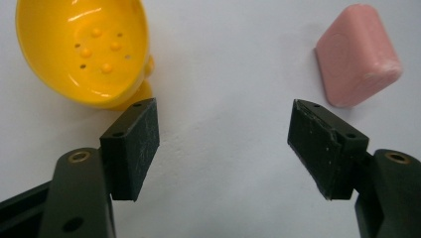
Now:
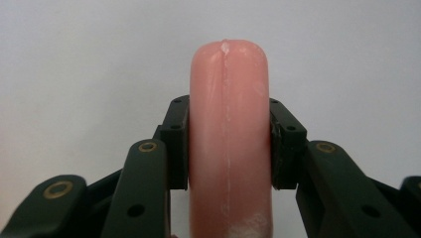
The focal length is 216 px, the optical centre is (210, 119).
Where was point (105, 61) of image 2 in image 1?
[239, 11]
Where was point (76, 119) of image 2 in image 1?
[218, 36]
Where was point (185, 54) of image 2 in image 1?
[291, 20]
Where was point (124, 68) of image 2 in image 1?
[251, 18]
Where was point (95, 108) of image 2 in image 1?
[231, 33]
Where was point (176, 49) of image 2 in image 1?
[285, 16]
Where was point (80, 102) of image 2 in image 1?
[221, 28]
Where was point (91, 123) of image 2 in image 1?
[228, 41]
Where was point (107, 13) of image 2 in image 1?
out of view
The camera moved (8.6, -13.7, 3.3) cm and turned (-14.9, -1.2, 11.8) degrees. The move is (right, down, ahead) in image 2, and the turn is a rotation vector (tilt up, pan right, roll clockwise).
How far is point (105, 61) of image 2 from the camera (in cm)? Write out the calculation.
Same point in image 1: (239, 11)
Lens distortion: small
Corrected for the turn = (239, 11) rotated by (14.9, 1.2, -11.8) degrees = (216, -77)
Disparity in y = -77 - 61 = -138 px
Pixels from centre = -77 - 119 = -196 px
Depth = (focal length × move down - pixels from centre × move ahead) / disparity = (216 × (-13.7) - (-196) × 3.3) / (-138) = (-2959.2 - (-646.8)) / (-138) = -2312.4 / (-138) = 16.8 cm
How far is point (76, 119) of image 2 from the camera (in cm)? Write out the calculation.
Same point in image 1: (218, 36)
Lens distortion: small
Corrected for the turn = (218, 36) rotated by (14.9, 1.2, -11.8) degrees = (198, -37)
Disparity in y = -37 - 119 = -156 px
Pixels from centre = -37 - 119 = -156 px
Depth = (focal length × move down - pixels from centre × move ahead) / disparity = (216 × (-13.7) - (-156) × 3.3) / (-156) = (-2959.2 - (-514.8)) / (-156) = -2444.4 / (-156) = 15.7 cm
